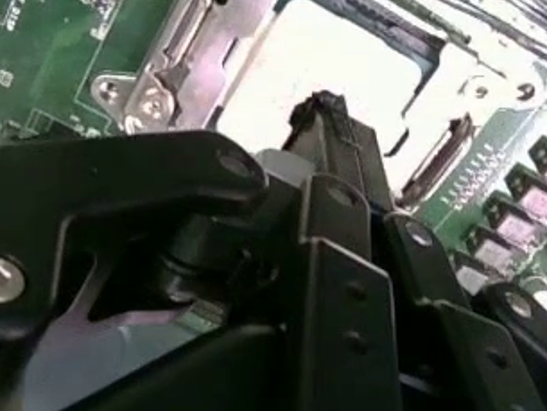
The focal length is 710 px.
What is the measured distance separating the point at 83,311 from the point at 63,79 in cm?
10.5

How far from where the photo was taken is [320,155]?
0.142m

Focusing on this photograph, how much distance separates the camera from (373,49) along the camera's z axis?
0.173 m

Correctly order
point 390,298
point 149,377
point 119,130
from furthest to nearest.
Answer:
point 119,130 → point 390,298 → point 149,377

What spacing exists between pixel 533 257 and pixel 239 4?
117 mm

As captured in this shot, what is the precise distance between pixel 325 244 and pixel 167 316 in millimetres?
30

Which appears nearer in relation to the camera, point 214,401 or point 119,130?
point 214,401

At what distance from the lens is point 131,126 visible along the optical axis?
0.191m

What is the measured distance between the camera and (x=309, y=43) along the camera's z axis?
0.174 metres

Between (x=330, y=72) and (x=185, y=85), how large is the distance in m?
0.037

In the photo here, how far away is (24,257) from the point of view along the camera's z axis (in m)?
0.078

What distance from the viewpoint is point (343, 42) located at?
0.567ft

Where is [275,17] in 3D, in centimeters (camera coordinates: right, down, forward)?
(0.0, -4.6, 17.1)

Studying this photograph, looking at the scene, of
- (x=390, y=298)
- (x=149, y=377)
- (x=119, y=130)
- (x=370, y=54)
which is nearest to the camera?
(x=149, y=377)

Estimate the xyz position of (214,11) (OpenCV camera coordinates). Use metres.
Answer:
(-0.014, -0.047, 0.172)

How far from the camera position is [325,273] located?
95 mm

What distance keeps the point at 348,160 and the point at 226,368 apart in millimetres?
69

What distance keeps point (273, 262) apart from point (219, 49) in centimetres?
8.4

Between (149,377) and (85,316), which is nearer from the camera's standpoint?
(149,377)

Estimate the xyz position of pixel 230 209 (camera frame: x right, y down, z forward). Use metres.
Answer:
(-0.007, 0.001, 0.109)

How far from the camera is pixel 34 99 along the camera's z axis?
0.192 metres

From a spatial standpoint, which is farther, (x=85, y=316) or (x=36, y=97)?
(x=36, y=97)

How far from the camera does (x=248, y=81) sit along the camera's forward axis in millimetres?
180
